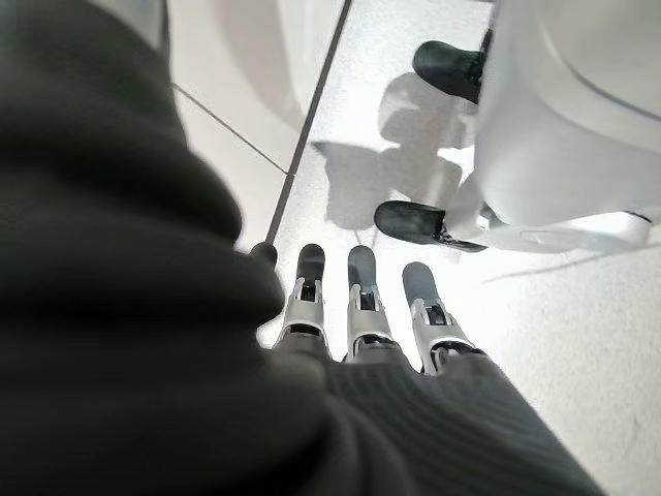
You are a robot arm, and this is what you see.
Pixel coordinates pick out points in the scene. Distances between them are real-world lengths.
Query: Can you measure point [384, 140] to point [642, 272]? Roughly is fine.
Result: 17 in
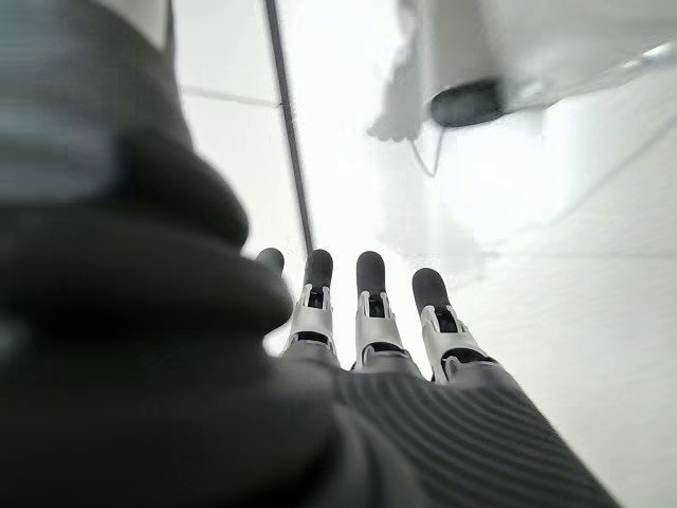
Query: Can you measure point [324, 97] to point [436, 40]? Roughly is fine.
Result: 7 in
